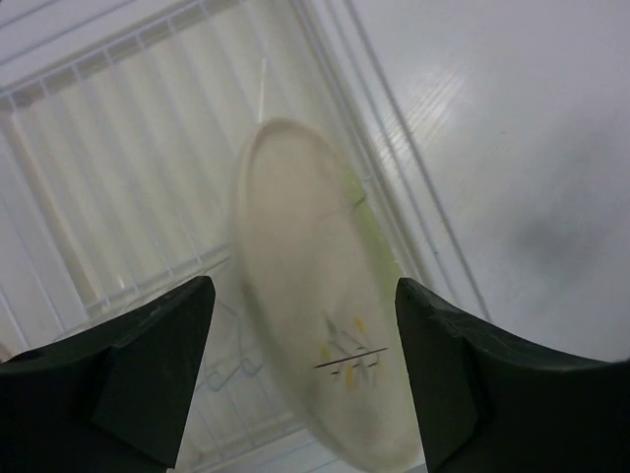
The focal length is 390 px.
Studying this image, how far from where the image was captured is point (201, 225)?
0.355 m

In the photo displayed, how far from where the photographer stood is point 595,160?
36.2 centimetres

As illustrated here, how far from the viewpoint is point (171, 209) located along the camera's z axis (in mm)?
353

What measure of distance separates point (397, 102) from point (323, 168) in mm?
147

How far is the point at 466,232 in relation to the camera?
14.54 inches

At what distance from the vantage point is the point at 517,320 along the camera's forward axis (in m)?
0.375

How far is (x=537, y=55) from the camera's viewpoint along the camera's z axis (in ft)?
1.170

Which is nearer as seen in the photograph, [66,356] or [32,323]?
[66,356]

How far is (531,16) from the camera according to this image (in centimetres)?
35.4

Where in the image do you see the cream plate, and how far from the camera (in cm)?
(315,296), 18.6 cm

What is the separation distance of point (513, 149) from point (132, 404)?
37.9 cm

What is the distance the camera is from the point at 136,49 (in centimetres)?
34.0

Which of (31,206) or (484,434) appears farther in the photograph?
(31,206)

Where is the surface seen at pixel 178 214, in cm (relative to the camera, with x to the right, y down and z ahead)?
(-12.8, -2.5, 35.3)

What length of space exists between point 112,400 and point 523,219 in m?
0.379

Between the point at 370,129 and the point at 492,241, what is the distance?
0.523 feet

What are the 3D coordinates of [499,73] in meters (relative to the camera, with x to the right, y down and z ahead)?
(0.171, -0.158, 0.358)
